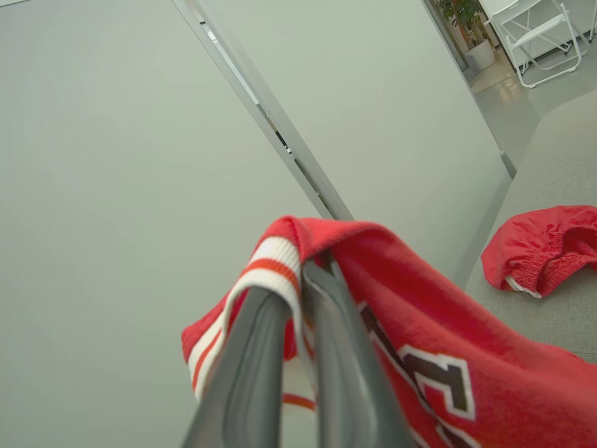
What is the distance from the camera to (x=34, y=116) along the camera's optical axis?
1.429 ft

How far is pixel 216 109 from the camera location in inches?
24.13

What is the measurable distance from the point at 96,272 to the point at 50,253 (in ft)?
0.212

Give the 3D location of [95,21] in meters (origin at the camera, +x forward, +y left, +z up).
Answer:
(0.501, 0.358, 0.358)

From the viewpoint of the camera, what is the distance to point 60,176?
0.436 meters

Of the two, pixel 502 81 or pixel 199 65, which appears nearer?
pixel 199 65

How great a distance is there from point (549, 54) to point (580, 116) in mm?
2797

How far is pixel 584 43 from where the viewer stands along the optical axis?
2.446m

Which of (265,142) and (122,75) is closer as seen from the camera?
(122,75)

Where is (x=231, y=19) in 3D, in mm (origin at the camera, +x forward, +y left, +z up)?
(662, 151, 463)

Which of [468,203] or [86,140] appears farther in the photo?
[468,203]

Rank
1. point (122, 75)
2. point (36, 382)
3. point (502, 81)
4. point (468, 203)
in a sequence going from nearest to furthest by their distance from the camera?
point (36, 382) < point (122, 75) < point (468, 203) < point (502, 81)

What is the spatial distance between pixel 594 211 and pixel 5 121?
89.6 centimetres

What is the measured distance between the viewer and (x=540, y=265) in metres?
0.429

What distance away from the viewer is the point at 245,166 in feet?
2.062

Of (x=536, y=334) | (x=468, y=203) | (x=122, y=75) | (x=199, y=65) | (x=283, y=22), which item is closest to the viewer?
(x=536, y=334)

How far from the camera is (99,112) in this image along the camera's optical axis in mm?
479

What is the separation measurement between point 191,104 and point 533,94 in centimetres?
304.5

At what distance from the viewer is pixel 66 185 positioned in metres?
0.437

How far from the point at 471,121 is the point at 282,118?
833 millimetres

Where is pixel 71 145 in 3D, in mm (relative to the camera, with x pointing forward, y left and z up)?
(451, 352, 122)

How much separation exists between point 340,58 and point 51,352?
888mm

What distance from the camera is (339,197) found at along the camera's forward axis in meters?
0.752
